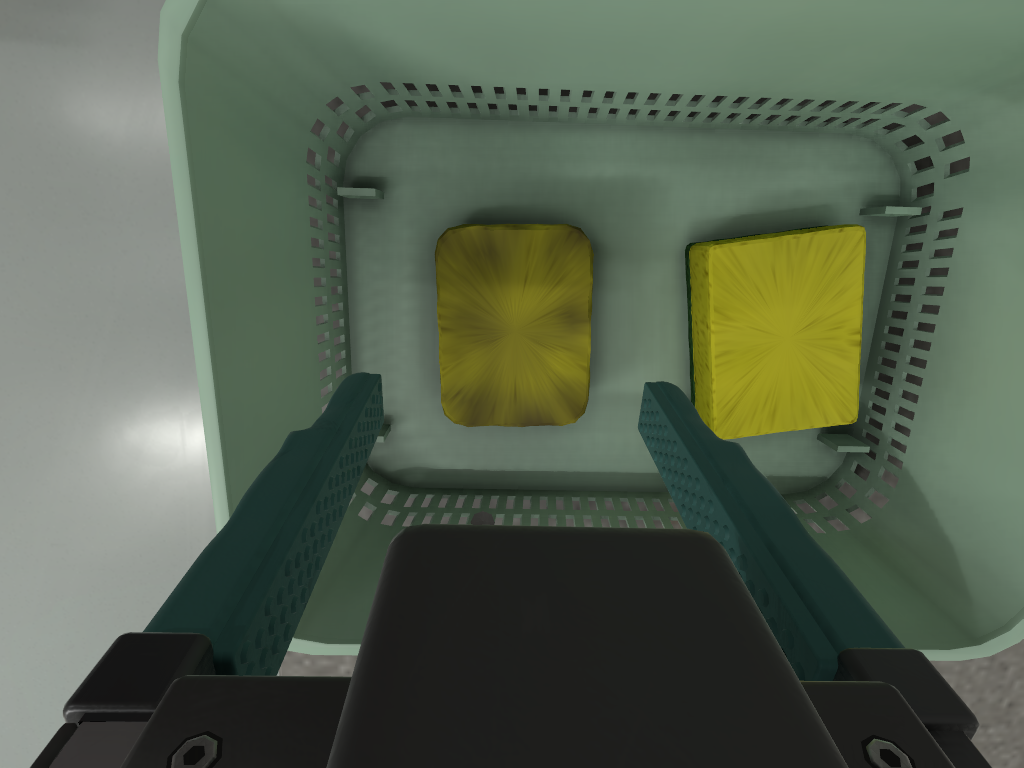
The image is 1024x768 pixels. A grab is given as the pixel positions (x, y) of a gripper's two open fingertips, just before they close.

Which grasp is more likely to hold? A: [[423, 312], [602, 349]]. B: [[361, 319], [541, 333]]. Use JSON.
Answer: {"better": "A", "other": "finger_hits_object"}

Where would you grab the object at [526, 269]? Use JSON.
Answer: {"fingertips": [[420, 323], [607, 323]]}

